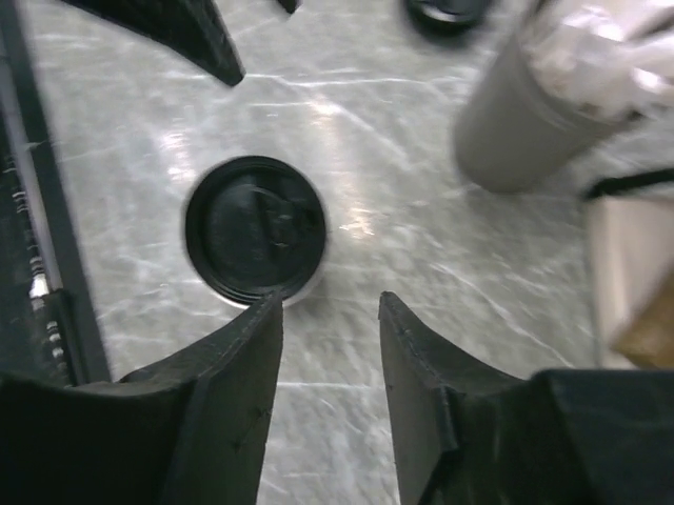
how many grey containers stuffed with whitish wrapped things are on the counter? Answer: There is one, at the upper right.
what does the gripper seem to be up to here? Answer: reaching for the round black-lidded item
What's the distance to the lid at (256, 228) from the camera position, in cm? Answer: That's 26.5 cm.
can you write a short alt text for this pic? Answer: A dark gripper hovers over a marbled grey countertop with a round black-lidded item, a grey container and other objects around it.
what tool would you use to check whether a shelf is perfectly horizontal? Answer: a spirit level
